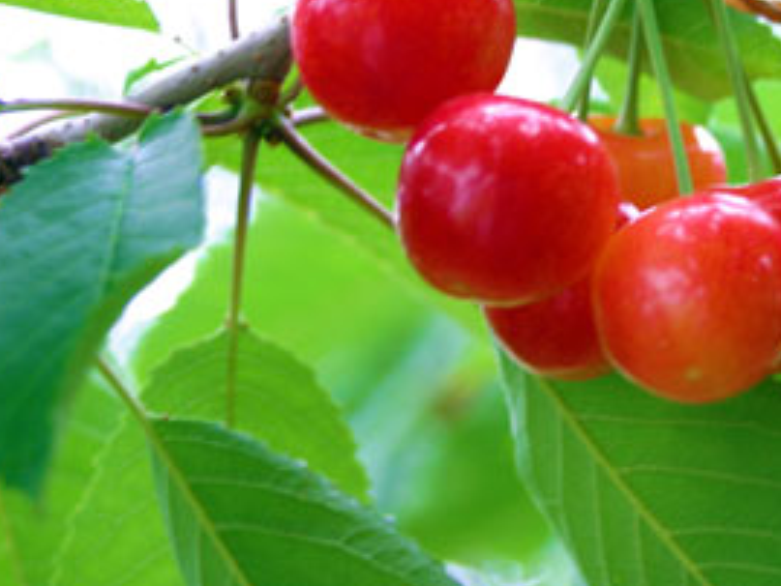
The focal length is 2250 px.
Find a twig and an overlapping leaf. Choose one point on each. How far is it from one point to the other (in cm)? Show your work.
Twig: at (329, 172), depth ≈ 26.5 cm
Overlapping leaf: at (62, 282), depth ≈ 19.7 cm
Difference in the image plane ≈ 1.6 cm
Depth difference = 26.5 - 19.7 = 6.8 cm
Distance = sqrt(difference in the image plane^2 + depth difference^2) = sqrt(1.6^2 + 6.8^2) = 7.0 cm
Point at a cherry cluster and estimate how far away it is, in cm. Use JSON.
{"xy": [625, 210], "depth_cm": 23.8}
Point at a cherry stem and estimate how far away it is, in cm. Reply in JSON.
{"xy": [654, 24], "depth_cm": 24.6}
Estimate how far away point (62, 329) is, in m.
0.192
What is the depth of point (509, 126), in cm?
21.9
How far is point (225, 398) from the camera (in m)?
0.291
